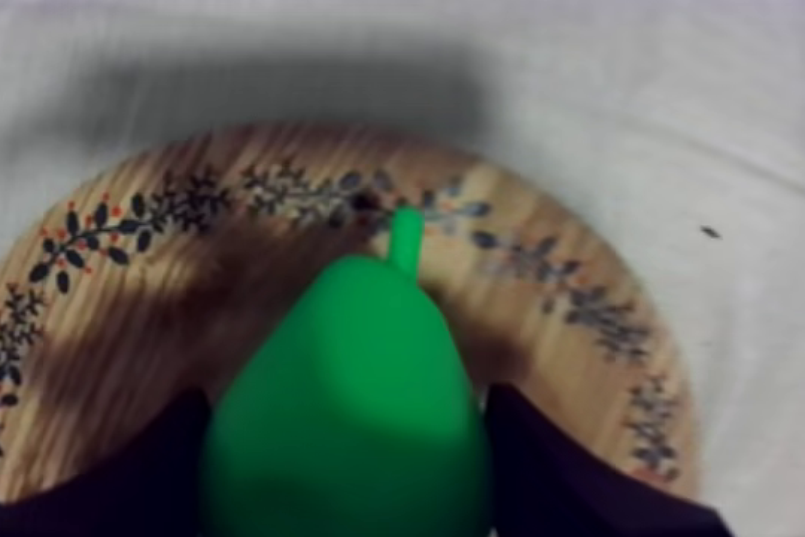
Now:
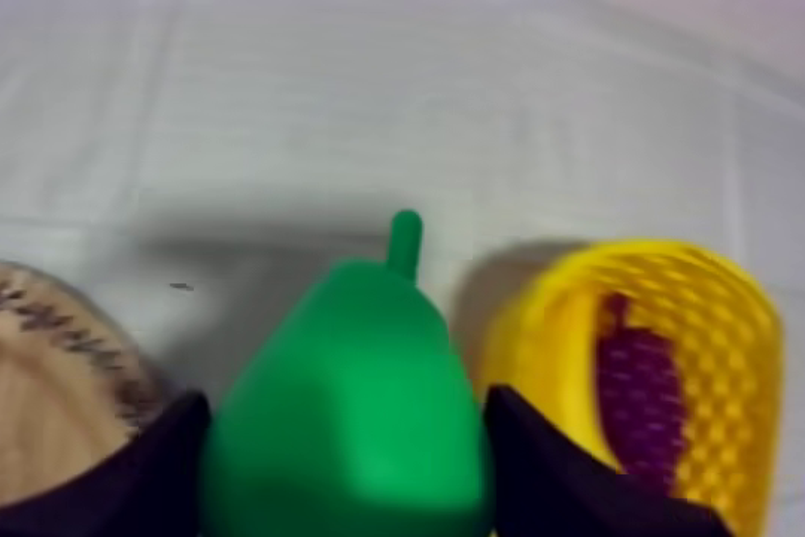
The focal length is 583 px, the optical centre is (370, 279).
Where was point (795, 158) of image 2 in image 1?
out of view
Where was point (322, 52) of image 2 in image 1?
out of view
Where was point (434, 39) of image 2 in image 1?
out of view
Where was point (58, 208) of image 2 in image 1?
[536, 70]
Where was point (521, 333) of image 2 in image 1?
out of view
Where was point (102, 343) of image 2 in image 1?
[624, 316]
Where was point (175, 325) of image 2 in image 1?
[699, 293]
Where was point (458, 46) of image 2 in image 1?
out of view
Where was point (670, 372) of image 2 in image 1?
out of view
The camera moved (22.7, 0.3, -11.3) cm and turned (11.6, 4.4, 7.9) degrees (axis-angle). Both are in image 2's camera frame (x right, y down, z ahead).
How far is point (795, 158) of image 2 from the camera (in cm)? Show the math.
Same point in image 1: out of view, so can't triangulate
Depth ≈ 41.6 cm
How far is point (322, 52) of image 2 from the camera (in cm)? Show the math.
Same point in image 1: out of view, so can't triangulate
Depth ≈ 35.9 cm
